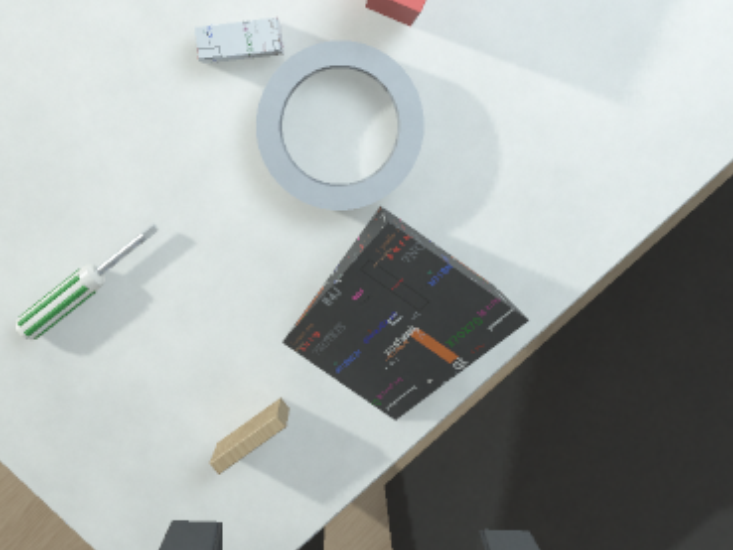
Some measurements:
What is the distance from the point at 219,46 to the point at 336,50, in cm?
7.3
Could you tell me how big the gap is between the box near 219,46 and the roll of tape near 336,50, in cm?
0.7
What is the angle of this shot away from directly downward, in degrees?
12
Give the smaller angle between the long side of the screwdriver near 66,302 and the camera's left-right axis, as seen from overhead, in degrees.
37
